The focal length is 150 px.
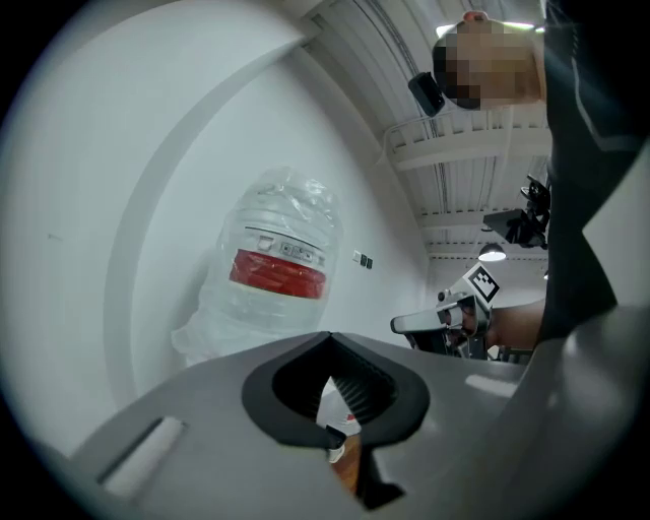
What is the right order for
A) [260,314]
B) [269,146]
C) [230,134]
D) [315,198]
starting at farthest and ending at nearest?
1. [269,146]
2. [230,134]
3. [315,198]
4. [260,314]

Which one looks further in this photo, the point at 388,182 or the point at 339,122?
the point at 388,182

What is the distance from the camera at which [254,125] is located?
1.813ft

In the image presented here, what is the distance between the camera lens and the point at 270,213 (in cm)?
24.7

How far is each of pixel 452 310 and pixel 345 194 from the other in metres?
1.131

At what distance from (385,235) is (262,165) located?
144.2 centimetres

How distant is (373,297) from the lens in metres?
1.473

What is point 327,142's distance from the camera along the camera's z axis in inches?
38.55

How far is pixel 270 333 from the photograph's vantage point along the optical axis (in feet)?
0.735

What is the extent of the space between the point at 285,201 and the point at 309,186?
0.200ft

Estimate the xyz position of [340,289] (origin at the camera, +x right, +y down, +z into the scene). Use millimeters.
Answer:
(101, 224, 1108)

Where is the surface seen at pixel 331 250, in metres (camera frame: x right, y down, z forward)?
(0.010, -0.020, 0.333)

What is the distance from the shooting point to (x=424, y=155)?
150.6 cm

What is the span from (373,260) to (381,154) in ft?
4.365

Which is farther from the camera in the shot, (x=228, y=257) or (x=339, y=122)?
(x=339, y=122)

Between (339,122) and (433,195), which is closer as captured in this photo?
(339,122)

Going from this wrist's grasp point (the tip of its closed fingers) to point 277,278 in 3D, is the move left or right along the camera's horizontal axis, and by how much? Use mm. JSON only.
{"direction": "left", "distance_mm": 87}

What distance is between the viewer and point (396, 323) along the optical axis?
0.671 feet

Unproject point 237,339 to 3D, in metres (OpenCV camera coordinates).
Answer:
(-0.141, 0.126, 0.205)

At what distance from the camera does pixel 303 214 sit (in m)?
0.266

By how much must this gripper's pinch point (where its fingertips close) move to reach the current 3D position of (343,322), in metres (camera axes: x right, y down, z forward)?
(0.122, 0.433, 1.018)

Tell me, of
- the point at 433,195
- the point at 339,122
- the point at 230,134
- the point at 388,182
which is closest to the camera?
the point at 230,134

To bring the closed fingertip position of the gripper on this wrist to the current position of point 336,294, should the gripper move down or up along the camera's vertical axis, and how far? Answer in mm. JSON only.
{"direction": "down", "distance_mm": 193}

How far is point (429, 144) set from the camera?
146.7 cm

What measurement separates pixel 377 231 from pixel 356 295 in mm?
709

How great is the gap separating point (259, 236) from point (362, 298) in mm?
1229

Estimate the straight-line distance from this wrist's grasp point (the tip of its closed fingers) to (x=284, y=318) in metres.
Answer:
0.159
